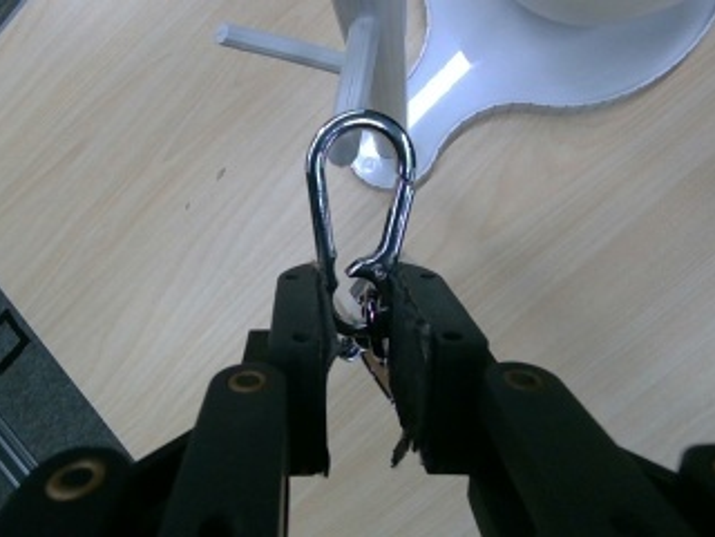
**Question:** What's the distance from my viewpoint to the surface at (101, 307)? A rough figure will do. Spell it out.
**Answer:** Thirteen inches

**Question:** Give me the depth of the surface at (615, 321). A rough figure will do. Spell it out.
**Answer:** Twelve inches

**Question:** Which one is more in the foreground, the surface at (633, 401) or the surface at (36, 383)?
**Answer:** The surface at (633, 401)

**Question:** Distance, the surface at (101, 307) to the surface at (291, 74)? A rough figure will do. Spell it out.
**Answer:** Eight inches

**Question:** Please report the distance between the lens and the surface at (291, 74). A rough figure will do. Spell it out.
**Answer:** Thirteen inches

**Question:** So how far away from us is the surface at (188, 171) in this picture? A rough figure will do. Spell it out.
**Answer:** Thirteen inches

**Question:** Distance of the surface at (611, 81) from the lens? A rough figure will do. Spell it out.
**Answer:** Twelve inches

